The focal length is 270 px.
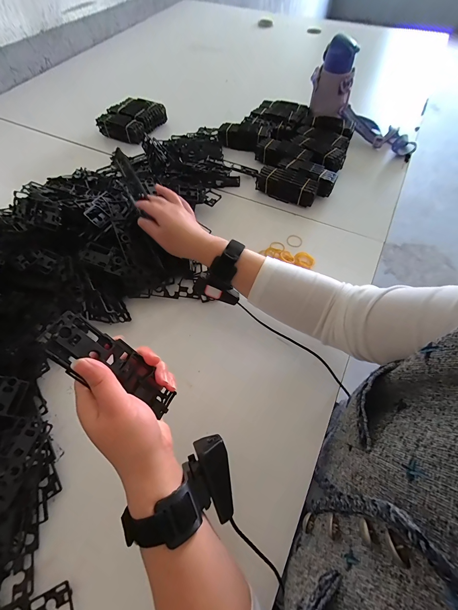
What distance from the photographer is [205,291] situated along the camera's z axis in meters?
0.412

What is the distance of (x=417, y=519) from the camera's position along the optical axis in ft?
0.618

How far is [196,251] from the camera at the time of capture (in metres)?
0.378

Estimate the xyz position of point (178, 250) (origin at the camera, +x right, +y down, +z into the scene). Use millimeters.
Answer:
(-72, -77, 383)

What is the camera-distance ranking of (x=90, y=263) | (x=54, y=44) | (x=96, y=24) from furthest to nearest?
1. (x=96, y=24)
2. (x=54, y=44)
3. (x=90, y=263)

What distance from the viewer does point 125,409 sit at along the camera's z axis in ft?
0.700

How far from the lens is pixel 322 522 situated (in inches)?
10.75

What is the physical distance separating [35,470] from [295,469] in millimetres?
321

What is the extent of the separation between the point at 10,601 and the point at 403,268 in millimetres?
1758

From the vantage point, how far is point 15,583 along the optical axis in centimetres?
27.7

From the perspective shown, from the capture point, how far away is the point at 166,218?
1.218 feet

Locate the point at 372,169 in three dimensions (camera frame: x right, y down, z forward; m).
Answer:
(0.365, -0.346, 0.684)

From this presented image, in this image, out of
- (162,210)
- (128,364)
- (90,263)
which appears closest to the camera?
(128,364)

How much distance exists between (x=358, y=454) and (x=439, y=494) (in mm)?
84

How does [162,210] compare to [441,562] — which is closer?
[441,562]

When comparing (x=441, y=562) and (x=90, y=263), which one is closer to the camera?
(x=441, y=562)

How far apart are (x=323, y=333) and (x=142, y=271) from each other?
0.295m

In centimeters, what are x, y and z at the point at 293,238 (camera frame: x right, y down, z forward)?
(12.7, -13.1, 52.9)

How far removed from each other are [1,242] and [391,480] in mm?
613

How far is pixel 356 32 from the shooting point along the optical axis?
162.8cm

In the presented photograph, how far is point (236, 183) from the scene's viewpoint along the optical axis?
2.020ft

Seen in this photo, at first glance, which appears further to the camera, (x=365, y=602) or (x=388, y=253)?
(x=388, y=253)

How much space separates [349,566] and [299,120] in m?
0.845
